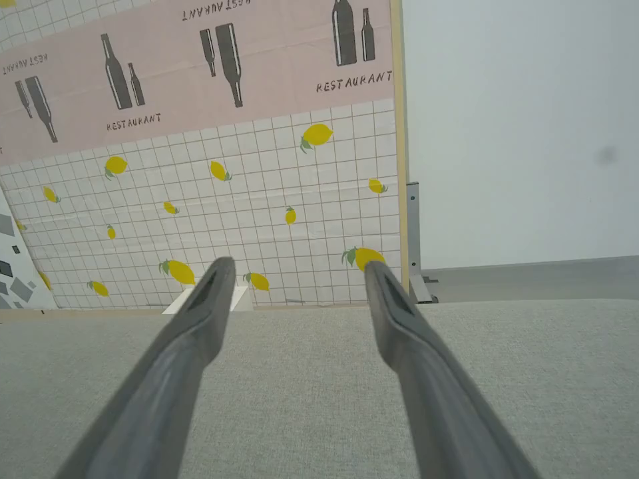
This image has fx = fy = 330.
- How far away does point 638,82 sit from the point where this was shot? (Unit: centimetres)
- 86.7 cm
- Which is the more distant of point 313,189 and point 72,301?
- point 72,301
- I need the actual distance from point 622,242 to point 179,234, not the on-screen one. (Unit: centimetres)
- 132.2 cm
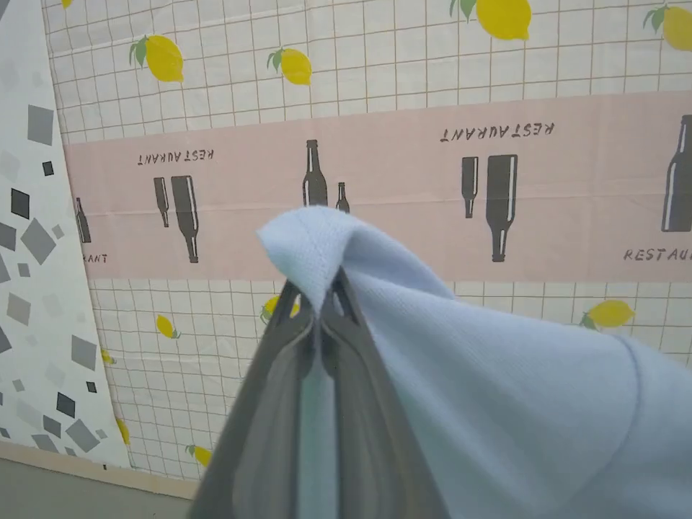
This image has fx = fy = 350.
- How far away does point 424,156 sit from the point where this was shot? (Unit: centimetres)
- 62.3 cm
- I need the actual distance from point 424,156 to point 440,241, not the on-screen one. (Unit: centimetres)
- 15.4 cm
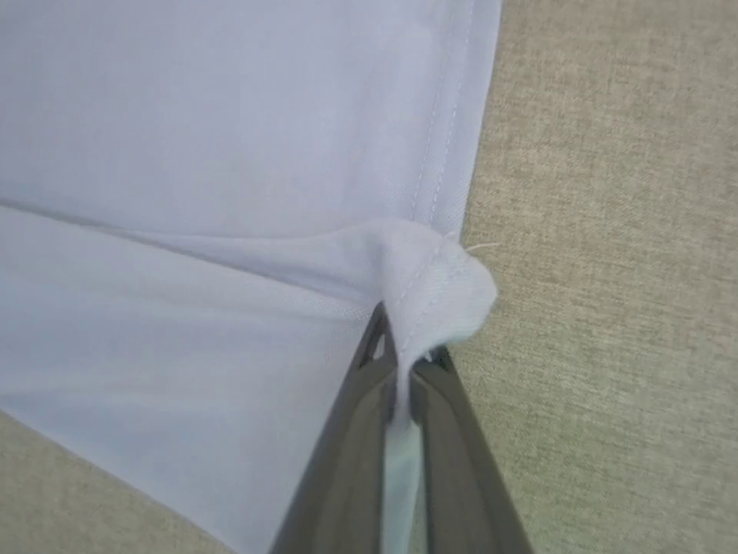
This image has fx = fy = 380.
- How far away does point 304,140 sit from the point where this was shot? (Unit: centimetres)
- 13.3 cm
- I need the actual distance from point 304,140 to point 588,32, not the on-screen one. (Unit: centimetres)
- 10.1 cm
